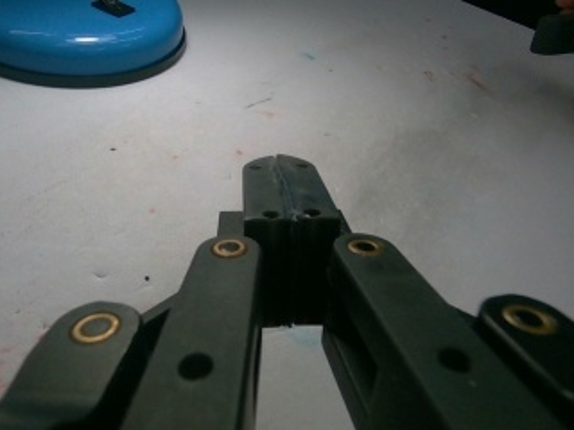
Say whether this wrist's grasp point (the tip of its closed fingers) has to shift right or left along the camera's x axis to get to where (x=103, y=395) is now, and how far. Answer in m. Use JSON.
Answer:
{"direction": "left", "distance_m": 0.018}

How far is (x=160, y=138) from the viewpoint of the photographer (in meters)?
0.199

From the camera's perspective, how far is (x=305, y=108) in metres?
0.253

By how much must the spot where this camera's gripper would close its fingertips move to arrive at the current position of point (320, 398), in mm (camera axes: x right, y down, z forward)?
(15, 67, 26)

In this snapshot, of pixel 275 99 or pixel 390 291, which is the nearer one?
pixel 390 291

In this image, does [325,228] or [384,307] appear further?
[325,228]

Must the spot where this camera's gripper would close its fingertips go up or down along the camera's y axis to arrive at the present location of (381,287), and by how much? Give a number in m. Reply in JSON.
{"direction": "down", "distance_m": 0.017}

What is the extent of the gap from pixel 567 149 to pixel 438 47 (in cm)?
15.1

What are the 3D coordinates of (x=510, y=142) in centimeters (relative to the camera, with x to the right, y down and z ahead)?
(15.8, -5.2, 28.9)

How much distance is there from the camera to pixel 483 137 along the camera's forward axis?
11.18 inches

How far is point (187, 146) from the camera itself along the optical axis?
200 mm

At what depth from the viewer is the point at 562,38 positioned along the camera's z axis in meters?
0.265

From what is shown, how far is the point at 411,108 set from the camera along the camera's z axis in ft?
0.941

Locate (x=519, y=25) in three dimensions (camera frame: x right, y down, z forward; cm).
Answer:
(28.0, -23.0, 49.4)

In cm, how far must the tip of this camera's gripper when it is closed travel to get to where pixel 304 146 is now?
12.3

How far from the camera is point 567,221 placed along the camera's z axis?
241 millimetres

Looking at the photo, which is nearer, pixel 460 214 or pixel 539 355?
pixel 539 355

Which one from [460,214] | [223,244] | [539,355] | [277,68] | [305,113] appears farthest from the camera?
[277,68]

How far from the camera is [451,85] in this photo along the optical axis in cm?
33.1

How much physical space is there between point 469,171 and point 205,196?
0.167 m

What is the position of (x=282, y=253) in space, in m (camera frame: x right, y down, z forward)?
(-0.001, 0.009, 0.089)

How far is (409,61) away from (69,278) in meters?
0.318

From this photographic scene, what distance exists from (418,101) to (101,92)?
220 mm

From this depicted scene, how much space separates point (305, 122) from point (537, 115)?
0.209m

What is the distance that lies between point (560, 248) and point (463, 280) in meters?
0.075

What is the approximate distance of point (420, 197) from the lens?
220mm

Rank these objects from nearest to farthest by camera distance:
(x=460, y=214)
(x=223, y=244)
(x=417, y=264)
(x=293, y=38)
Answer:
(x=223, y=244)
(x=417, y=264)
(x=460, y=214)
(x=293, y=38)
